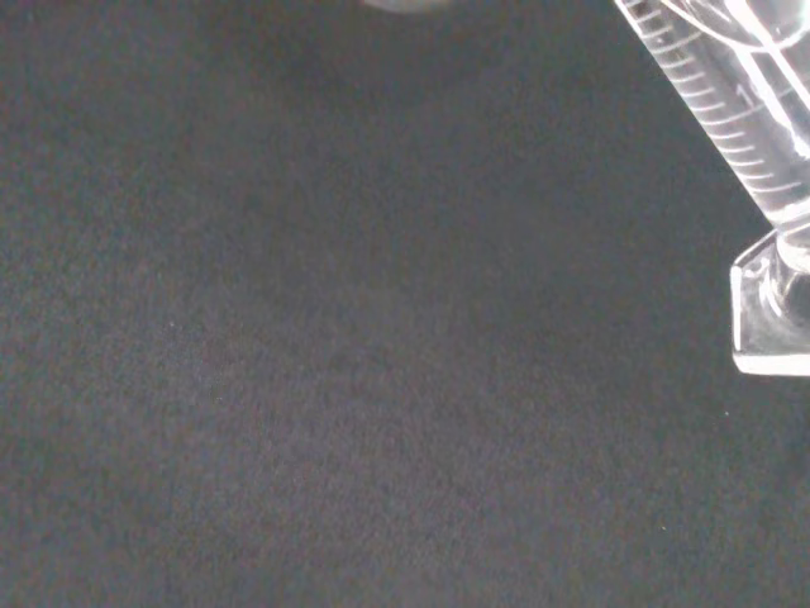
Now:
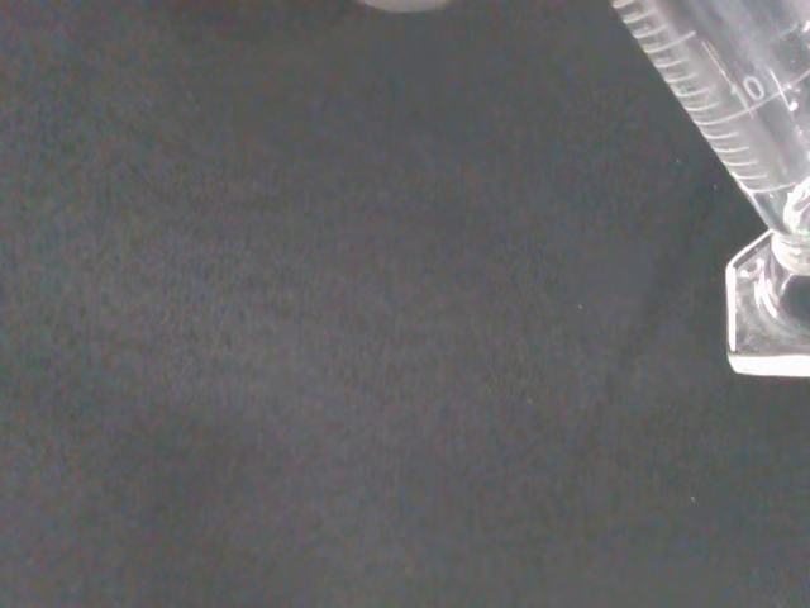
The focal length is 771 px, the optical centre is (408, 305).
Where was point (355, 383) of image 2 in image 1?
[450, 487]
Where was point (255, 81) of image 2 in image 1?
[357, 148]
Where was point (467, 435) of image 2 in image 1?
[584, 564]
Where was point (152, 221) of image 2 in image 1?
[242, 290]
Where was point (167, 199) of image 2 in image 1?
[259, 268]
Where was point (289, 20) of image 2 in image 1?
[396, 86]
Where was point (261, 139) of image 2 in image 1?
[360, 208]
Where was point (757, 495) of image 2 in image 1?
out of view
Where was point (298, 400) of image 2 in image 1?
[384, 503]
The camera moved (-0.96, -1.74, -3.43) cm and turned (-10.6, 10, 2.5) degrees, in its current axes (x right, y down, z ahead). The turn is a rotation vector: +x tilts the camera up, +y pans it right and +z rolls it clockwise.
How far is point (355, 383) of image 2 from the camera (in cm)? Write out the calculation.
Same point in image 1: (450, 487)
Lens distortion: small
Corrected for the turn = (450, 487) rotated by (10.6, -10, -2.5) degrees = (320, 342)
Disparity in y = 342 - 383 = -41 px
Pixels from centre = 342 - 305 = 37 px
Depth = (focal length × move down - pixels from centre × move ahead) / disparity = (771 × (-1.74) - 37 × (-3.43)) / (-41) = (-1341.54 - (-126.91)) / (-41) = -1214.63 / (-41) = 29.6 cm
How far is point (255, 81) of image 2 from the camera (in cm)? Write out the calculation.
Same point in image 1: (357, 148)
Lens distortion: small
Corrected for the turn = (357, 148) rotated by (10.6, -10, -2.5) degrees = (201, -10)
Disparity in y = -10 - 81 = -91 px
Pixels from centre = -10 - 305 = -315 px
Depth = (focal length × move down - pixels from centre × move ahead) / disparity = (771 × (-1.74) - (-315) × (-3.43)) / (-91) = (-1341.54 - 1080.45) / (-91) = -2421.99 / (-91) = 26.6 cm
